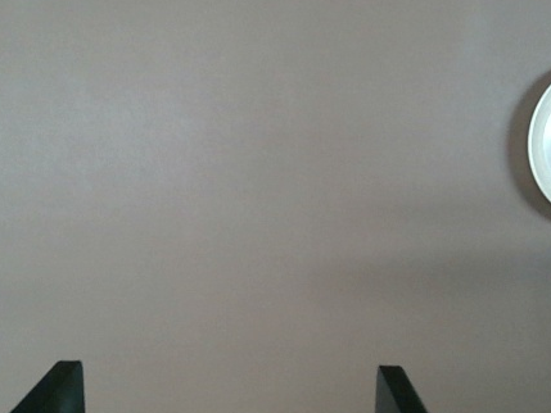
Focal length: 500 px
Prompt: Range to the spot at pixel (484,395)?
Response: 610 mm

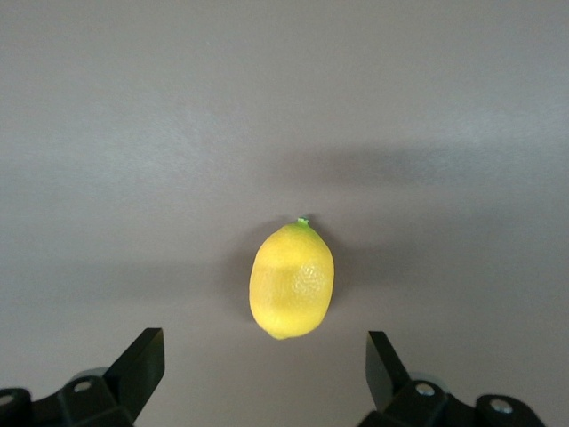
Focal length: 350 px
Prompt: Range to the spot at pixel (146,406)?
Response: 314 mm

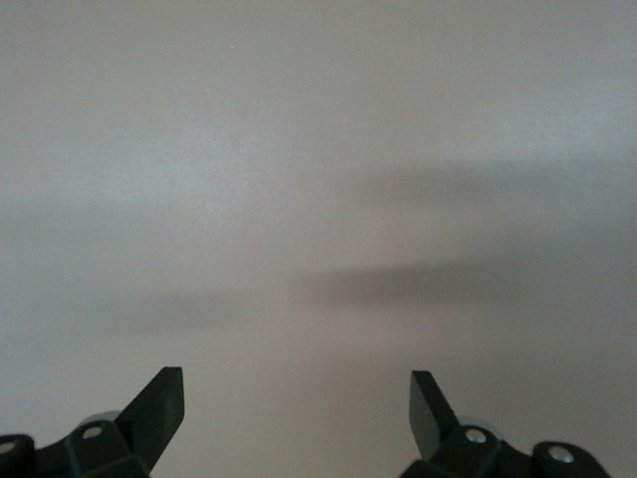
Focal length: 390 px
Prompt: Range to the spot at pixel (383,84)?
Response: 309 mm

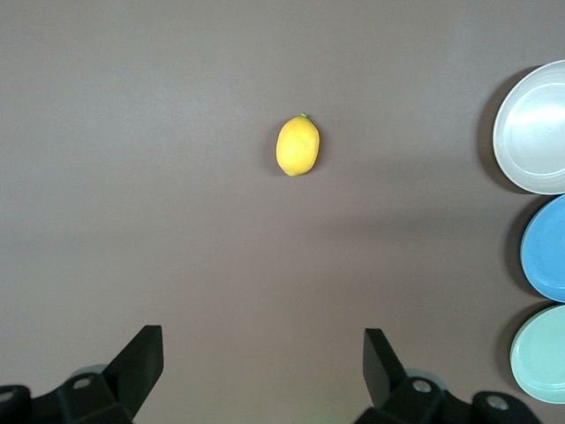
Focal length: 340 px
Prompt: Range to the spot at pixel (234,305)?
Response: 611 mm

